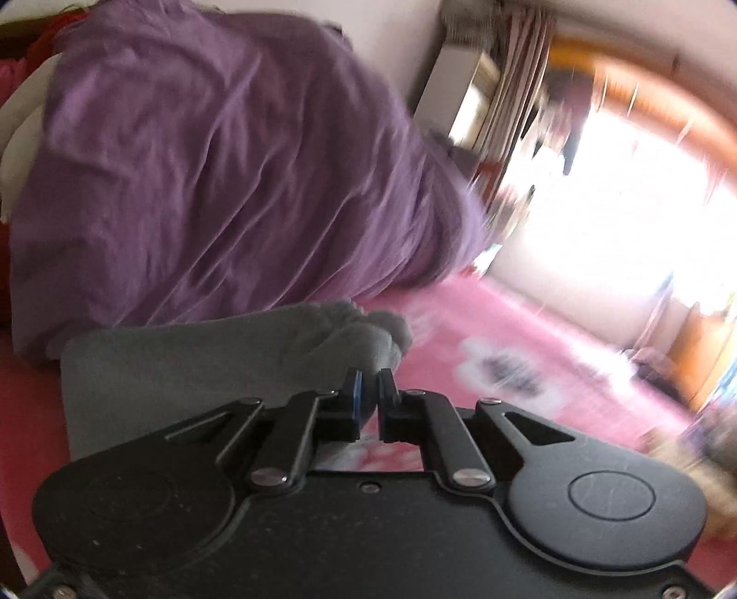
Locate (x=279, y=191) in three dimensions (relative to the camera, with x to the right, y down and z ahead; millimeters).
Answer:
(-79, -94, 287)

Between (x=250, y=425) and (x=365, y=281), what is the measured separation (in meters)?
0.355

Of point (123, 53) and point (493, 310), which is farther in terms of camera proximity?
point (493, 310)

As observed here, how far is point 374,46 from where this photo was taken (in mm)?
1381

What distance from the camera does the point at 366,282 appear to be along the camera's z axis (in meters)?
0.438

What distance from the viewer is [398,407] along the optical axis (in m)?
0.103

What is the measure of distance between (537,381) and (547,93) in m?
2.473

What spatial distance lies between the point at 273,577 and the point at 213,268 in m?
0.254

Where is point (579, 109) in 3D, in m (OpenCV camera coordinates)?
(1.577, -1.412, 1.929)

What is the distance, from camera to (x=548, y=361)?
2.165 feet

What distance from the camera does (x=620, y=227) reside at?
251.9cm

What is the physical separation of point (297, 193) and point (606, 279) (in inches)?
128.83

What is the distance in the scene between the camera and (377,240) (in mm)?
394

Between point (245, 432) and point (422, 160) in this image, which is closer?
point (245, 432)

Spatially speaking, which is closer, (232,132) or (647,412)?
(232,132)

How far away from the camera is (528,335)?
0.773 metres

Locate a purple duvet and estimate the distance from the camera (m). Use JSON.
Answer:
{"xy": [221, 175], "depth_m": 0.252}

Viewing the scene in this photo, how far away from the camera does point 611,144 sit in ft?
7.860

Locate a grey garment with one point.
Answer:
(194, 364)
